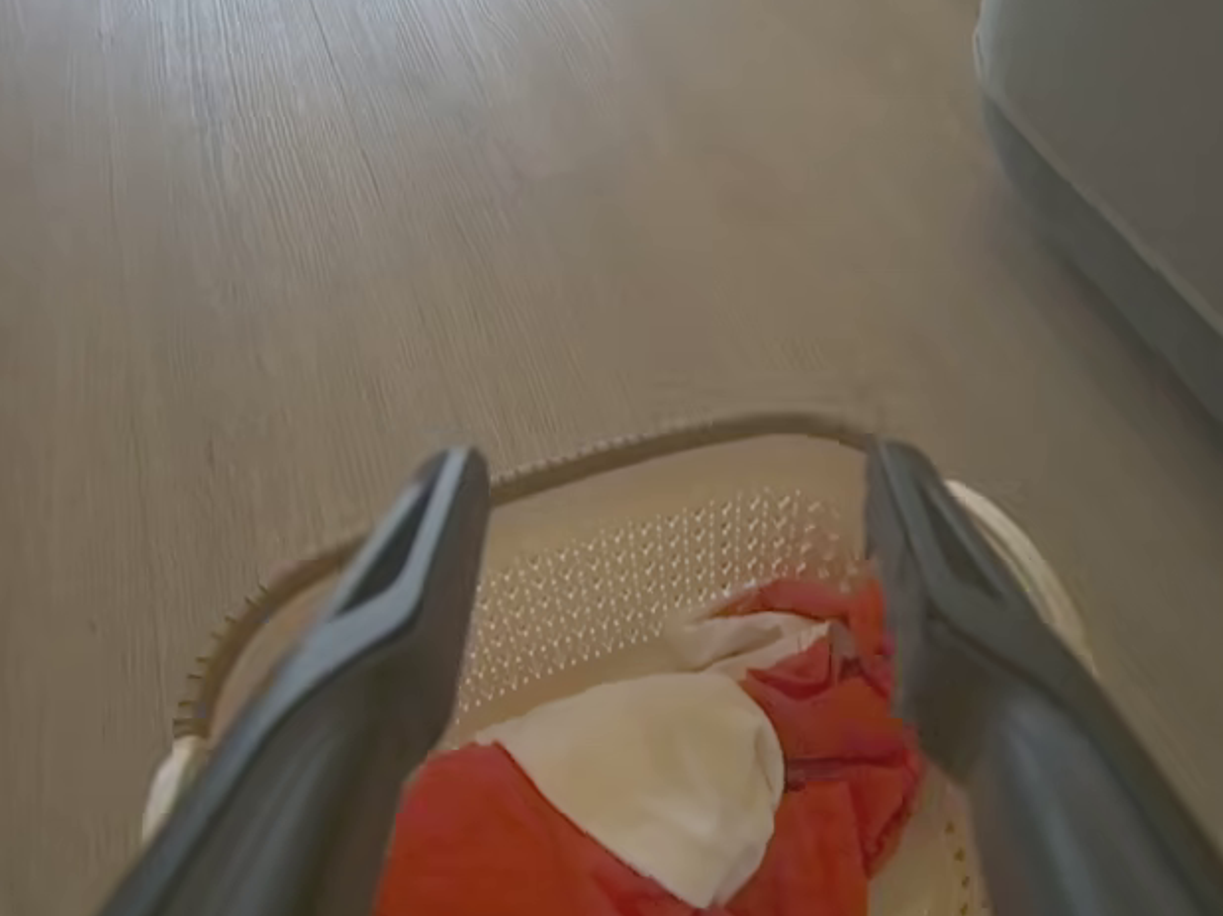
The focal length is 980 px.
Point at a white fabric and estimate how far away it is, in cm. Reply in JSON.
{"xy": [646, 754], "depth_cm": 37.4}
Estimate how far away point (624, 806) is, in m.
0.362
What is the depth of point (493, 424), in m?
0.583
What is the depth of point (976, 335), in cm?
64.4
